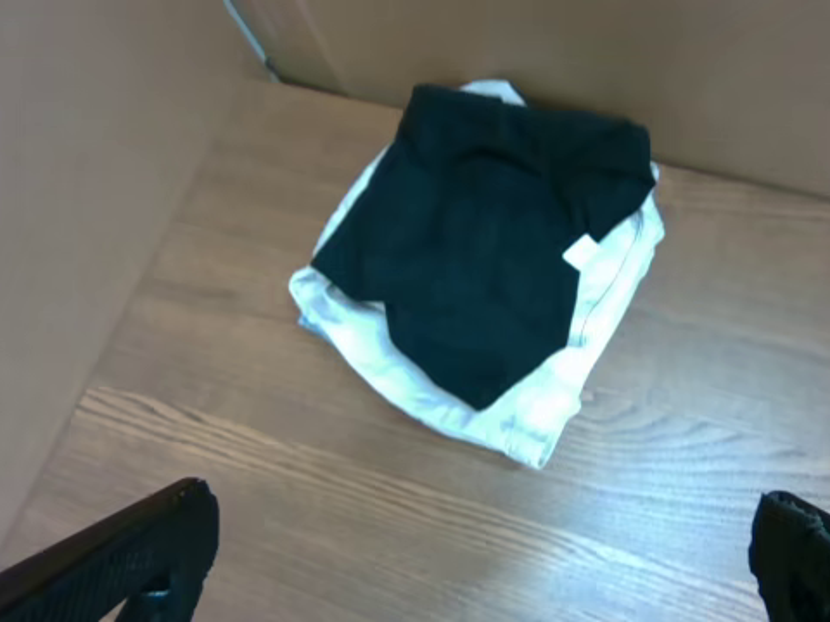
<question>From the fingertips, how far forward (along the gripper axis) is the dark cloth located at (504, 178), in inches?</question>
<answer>About 16.1 in.</answer>
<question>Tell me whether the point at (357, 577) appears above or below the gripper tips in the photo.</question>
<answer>Below.</answer>
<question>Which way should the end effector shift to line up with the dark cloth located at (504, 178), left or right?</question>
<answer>Right.</answer>
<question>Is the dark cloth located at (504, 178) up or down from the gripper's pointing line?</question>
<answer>Down.</answer>
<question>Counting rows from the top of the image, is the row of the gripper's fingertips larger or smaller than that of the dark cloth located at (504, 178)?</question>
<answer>Larger.</answer>
